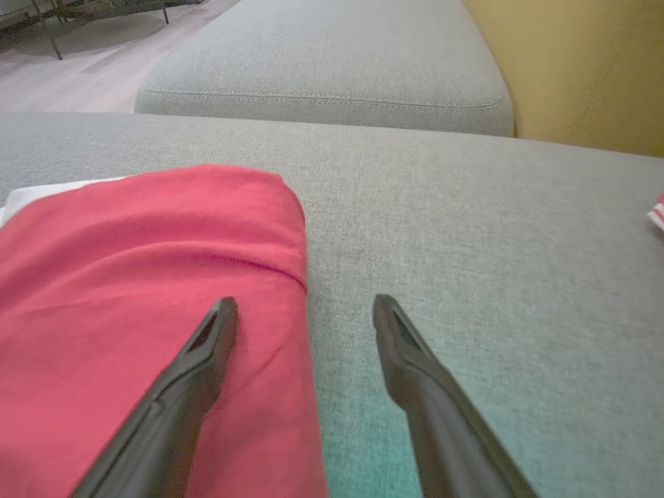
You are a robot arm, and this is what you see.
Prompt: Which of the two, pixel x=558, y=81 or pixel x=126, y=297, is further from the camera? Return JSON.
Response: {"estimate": "pixel x=558, y=81"}

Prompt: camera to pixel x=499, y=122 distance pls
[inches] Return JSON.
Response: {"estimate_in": 19.1}

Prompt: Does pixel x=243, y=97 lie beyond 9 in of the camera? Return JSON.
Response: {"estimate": true}

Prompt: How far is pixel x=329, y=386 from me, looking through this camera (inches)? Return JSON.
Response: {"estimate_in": 5.4}

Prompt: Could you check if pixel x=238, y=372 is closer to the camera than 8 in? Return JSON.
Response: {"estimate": true}

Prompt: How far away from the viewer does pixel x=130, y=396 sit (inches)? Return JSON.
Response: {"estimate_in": 3.4}

